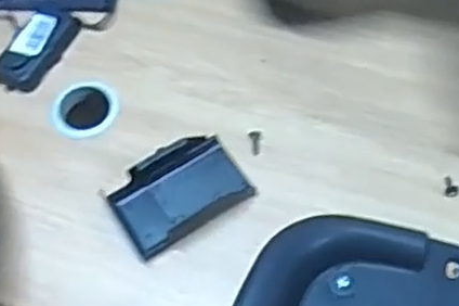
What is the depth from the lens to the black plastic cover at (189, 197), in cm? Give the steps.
Opposite edges: (121, 224), (230, 157)
True size across the view ≈ 12.4 cm
Apparent size = √((230 − 121)² + (224 − 157)²) = 128 px
Focal length ≈ 700 px
Distance from the camera = focal length × true size / apparent size = 700 × 12.4 / 128 = 67.8 cm
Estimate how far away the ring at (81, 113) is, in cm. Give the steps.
Opposite edges: (51, 110), (119, 110)
True size across the view ≈ 7.1 cm
Apparent size = 119 − 51 = 68 px
Distance from the camera = focal length × true size / apparent size = 700 × 7.1 / 68 = 73.1 cm
